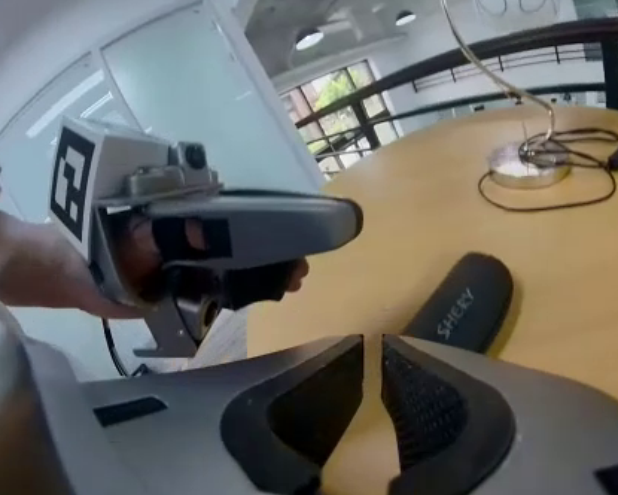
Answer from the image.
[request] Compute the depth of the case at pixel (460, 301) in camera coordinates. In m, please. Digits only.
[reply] 0.162
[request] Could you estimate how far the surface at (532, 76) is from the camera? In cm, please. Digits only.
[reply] 228.8
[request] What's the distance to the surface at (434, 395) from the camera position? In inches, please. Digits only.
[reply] 2.5
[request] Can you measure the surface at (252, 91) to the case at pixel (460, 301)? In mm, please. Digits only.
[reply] 2045
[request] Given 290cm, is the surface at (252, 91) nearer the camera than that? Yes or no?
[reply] Yes.
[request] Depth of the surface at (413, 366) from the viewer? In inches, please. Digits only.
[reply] 2.9
